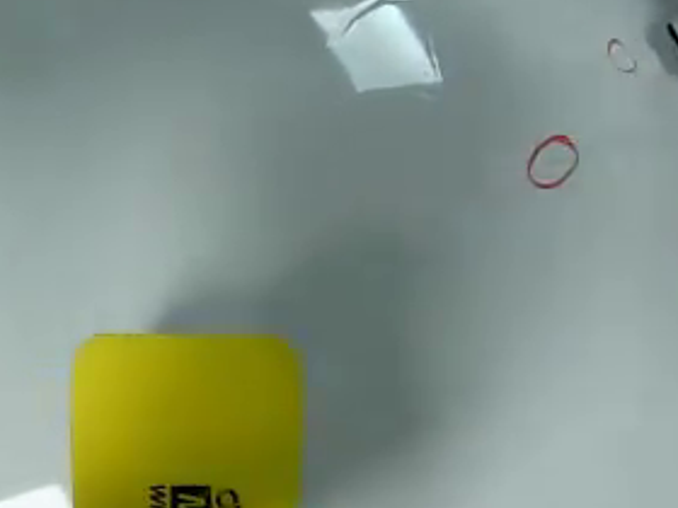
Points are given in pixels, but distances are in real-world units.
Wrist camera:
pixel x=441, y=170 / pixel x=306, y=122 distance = 2.4 in.
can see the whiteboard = Y.
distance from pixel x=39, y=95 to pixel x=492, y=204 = 7.6 in.
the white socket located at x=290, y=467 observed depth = Not in view.
